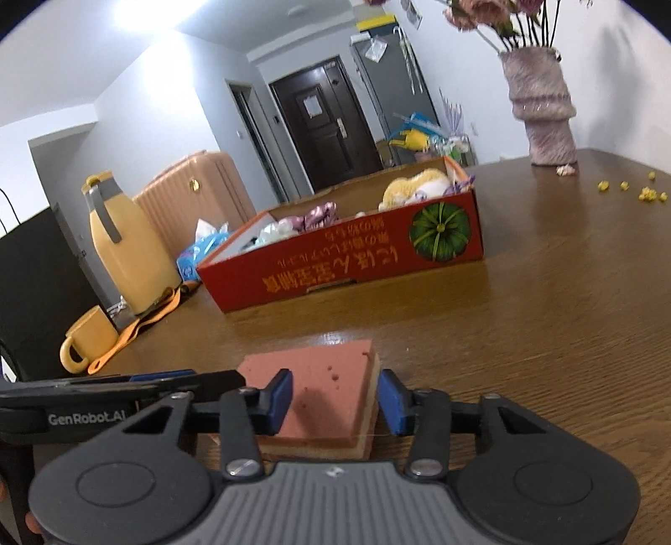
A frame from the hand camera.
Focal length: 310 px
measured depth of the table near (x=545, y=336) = 0.17 m.
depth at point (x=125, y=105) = 2.23 m.
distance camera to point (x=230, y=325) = 0.36 m.
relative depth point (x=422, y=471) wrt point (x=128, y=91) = -2.09 m.
